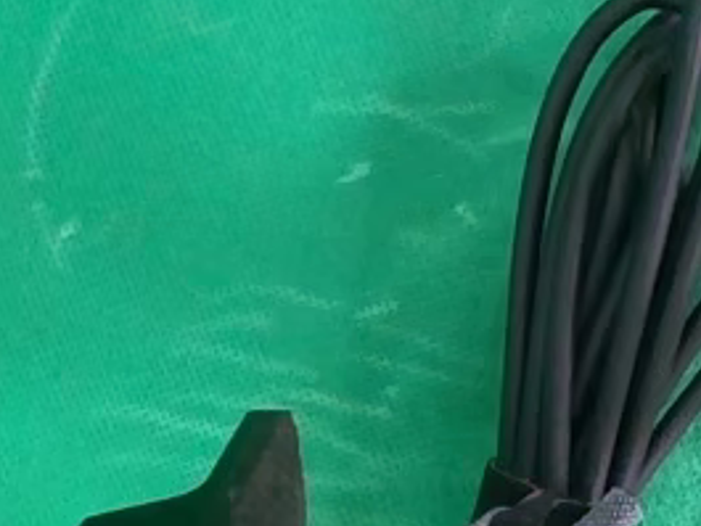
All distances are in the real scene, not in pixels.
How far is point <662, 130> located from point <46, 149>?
About 0.099 meters.
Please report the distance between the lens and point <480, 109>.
About 0.185 meters.
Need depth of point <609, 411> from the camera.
About 0.157 meters.
